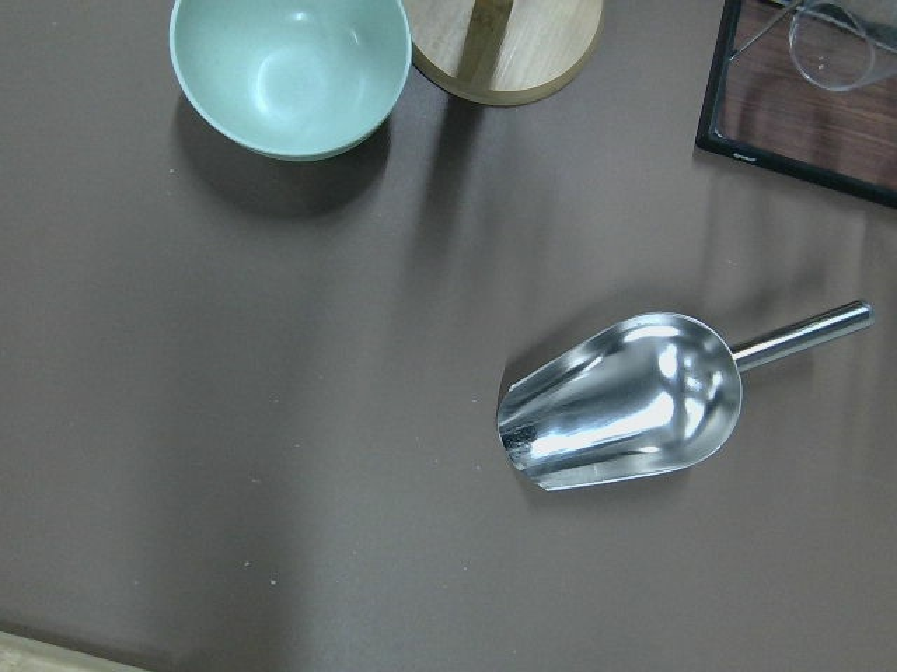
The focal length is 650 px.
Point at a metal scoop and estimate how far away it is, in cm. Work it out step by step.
Location: (639, 402)
Edges: (672, 313), (705, 457)
Size in pixels = sqrt((705 - 672)^2 + (457 - 313)^2) = 148 px
True size ≈ 9.1 cm
Distance = focal length * true size / size in pixels = 650 * 9.1 / 148 = 40.0 cm
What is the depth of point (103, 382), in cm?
38.9
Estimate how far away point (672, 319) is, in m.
0.405
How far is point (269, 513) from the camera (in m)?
0.395
